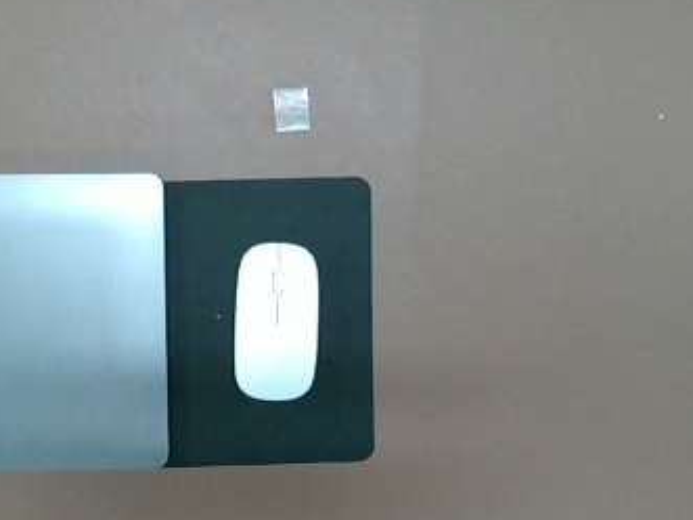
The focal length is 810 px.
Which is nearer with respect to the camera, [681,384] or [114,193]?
[114,193]

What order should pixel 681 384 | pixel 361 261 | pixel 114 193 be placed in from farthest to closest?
pixel 681 384
pixel 361 261
pixel 114 193

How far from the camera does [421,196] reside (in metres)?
0.592

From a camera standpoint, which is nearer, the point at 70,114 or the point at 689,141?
the point at 70,114

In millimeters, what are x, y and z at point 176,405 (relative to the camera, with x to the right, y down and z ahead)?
(-123, 105, 574)

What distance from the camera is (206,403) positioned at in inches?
22.74

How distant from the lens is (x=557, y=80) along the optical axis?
0.600m

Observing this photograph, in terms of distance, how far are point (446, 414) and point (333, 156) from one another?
0.674ft

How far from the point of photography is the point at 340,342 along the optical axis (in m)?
0.589

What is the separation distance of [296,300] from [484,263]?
5.48 inches

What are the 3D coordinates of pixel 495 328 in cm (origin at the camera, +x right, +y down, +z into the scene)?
(10.7, 5.0, 60.5)

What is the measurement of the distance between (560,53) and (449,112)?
0.089m

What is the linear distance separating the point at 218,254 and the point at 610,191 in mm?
286

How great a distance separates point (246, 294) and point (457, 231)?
159 millimetres

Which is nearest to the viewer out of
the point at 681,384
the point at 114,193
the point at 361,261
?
the point at 114,193

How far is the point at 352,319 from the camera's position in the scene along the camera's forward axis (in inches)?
23.17

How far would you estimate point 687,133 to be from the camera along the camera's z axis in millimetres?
615

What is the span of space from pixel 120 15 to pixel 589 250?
0.374 metres

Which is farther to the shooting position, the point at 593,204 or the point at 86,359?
the point at 593,204

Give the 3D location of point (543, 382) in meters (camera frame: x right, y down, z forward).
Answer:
(0.143, 0.091, 0.613)

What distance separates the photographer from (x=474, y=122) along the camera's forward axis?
59.4cm

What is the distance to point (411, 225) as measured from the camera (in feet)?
1.943

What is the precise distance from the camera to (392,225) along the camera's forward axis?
1.937 feet
